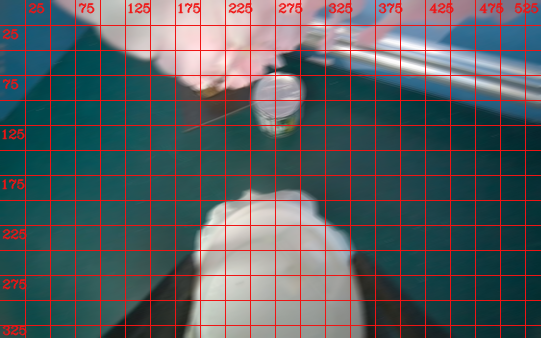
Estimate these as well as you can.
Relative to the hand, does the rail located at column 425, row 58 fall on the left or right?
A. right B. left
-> A
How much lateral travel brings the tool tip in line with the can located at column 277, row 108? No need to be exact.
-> Right by 1 cm.
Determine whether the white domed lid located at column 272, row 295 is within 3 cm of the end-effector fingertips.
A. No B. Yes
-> B
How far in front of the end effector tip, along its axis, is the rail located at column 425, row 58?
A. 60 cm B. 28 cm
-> B
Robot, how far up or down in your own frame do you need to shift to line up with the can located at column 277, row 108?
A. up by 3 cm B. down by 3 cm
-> A
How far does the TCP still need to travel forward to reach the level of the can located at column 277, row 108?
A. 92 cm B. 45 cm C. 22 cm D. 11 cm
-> C
